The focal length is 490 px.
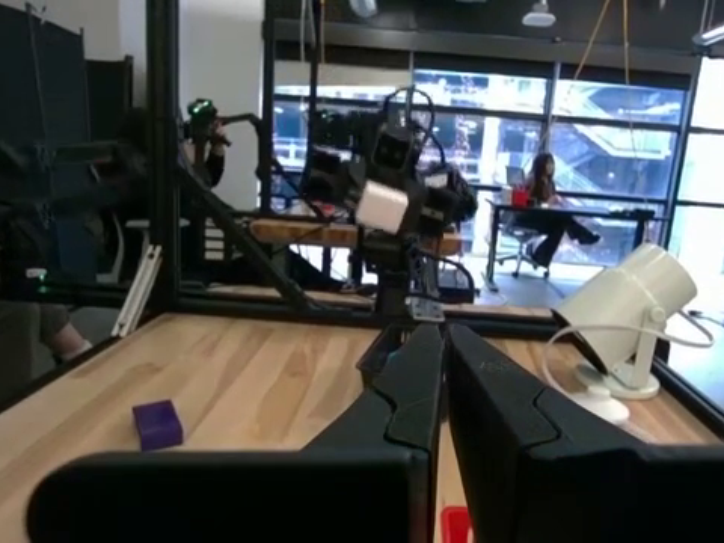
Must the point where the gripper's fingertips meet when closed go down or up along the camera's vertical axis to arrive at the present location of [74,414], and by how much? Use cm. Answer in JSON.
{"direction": "down", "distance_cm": 12.1}

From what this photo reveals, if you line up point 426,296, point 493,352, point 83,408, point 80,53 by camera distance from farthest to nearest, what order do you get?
point 80,53, point 426,296, point 83,408, point 493,352

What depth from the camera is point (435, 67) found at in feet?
12.92

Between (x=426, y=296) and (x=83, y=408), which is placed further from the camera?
(x=426, y=296)

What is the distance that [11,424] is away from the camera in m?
0.47

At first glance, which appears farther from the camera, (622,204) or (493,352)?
(622,204)

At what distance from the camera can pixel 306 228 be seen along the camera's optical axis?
70.12 inches

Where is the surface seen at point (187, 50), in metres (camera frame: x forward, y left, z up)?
(3.530, 1.219, 1.560)

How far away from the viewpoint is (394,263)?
74.9 centimetres

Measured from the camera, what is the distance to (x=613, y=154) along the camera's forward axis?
12.897 ft

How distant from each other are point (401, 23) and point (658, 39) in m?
2.05

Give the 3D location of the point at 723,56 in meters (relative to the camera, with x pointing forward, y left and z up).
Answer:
(3.634, -2.906, 1.731)

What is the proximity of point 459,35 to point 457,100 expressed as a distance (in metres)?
0.49

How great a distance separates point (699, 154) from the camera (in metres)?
3.82

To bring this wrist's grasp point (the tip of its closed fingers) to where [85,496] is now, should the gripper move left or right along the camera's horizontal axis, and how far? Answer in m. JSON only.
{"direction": "left", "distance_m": 0.040}

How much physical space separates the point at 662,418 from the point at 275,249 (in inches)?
56.93

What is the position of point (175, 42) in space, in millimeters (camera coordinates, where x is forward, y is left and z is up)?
(720, 265, 328)

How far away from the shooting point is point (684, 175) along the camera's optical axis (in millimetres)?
3864

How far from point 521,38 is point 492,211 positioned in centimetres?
139.5

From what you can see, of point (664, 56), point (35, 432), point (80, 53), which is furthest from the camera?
point (664, 56)

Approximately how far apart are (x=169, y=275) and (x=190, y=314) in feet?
0.23

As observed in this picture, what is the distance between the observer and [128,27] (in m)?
3.51

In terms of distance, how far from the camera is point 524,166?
13.207 ft

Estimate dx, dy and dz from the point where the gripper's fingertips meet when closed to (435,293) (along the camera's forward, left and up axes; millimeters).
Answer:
(707, -104, -19)

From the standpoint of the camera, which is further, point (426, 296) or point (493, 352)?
point (426, 296)

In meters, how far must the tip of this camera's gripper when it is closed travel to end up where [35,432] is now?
0.49

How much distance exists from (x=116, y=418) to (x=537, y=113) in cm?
409.4
